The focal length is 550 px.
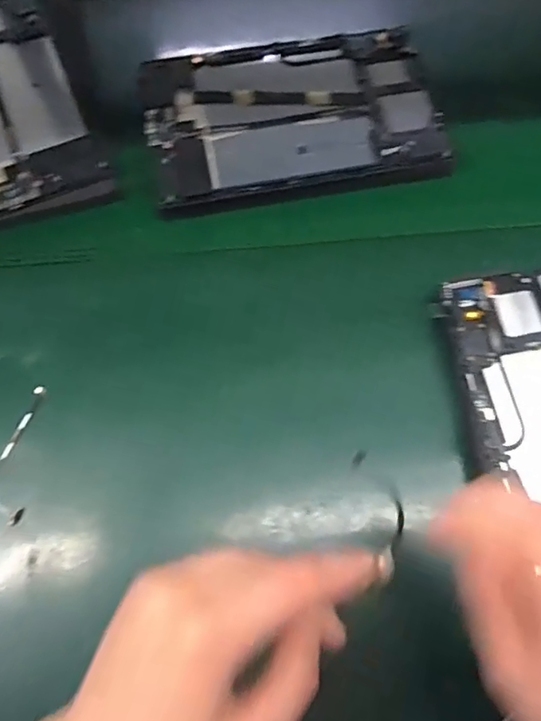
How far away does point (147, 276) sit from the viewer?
426 mm

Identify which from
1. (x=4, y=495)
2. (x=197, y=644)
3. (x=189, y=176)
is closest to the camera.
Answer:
(x=197, y=644)

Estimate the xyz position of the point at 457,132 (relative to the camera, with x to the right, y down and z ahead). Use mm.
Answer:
(163, -198, 454)

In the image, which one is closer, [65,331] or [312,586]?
[312,586]

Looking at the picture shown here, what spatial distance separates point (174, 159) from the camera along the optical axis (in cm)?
43.3

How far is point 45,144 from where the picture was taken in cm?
45.0

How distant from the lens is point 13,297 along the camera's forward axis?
41.3 cm

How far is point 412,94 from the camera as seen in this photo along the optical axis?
44.3 cm

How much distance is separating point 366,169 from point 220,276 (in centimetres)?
14.6

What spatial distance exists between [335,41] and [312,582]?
0.453 m

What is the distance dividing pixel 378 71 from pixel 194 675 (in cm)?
45.8

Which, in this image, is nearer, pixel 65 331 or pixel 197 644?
pixel 197 644

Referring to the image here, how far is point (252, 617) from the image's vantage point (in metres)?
0.195

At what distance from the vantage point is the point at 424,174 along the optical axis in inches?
17.05

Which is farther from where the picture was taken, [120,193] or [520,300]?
[120,193]

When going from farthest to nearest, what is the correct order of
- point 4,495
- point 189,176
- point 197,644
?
point 189,176, point 4,495, point 197,644

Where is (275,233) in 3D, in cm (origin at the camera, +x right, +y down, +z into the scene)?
(0.5, -10.4, 43.9)

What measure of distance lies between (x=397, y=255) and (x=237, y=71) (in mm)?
208

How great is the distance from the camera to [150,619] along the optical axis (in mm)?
203

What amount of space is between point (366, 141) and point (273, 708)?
1.273 ft

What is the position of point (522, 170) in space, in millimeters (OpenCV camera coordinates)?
(213, -161, 438)

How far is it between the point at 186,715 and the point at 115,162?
38.8cm

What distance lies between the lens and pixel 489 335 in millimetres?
368
